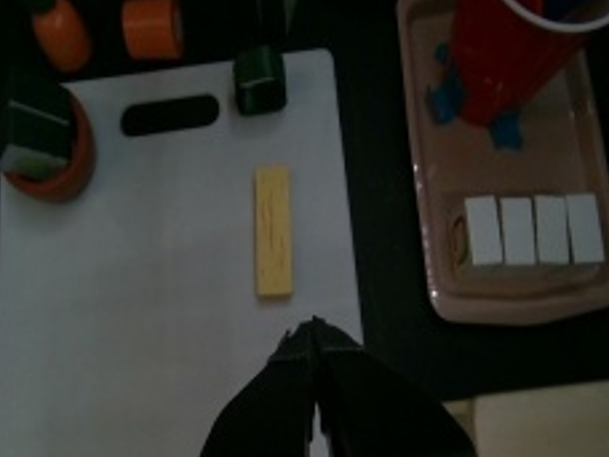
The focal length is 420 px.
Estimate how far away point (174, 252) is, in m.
0.328
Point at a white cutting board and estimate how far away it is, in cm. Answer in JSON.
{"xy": [132, 314], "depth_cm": 31.8}
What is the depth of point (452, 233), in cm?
31.8
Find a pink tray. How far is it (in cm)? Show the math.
Pixel: (562, 153)
Edges: (414, 161), (600, 137)
Size in pixels = √((600 − 414)² + (161 − 137)²) = 188 px
True size ≈ 15.1 cm
Depth = focal length × true size / size in pixels = 420 × 15.1 / 188 = 33.7 cm
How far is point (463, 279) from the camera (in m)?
0.317
